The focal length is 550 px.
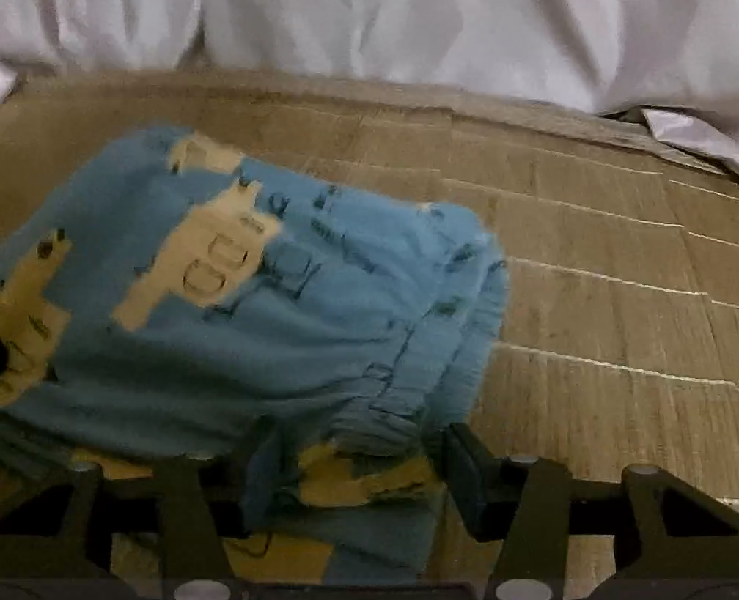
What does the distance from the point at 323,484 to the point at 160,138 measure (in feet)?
0.646

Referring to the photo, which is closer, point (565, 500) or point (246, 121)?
point (565, 500)

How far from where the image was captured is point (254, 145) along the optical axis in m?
0.351

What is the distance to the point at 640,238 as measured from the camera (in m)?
0.293

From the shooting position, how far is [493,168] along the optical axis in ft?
1.112

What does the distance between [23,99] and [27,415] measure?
0.421 m

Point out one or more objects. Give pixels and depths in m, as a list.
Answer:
- pants (283, 326): 0.195 m

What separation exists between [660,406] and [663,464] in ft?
0.105

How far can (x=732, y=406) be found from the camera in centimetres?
19.8

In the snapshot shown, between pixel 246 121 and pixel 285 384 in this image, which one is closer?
pixel 285 384

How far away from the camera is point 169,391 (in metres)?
0.186

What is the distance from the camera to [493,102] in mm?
406

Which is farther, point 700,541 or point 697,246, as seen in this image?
point 697,246

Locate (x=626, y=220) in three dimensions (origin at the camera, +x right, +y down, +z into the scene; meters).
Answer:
(0.159, -0.050, 0.307)

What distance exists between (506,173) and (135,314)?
0.241 meters

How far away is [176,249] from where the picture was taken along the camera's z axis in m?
0.214

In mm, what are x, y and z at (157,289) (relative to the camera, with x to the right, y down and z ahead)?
(-84, -4, 203)

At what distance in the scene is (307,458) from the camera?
16.6 cm
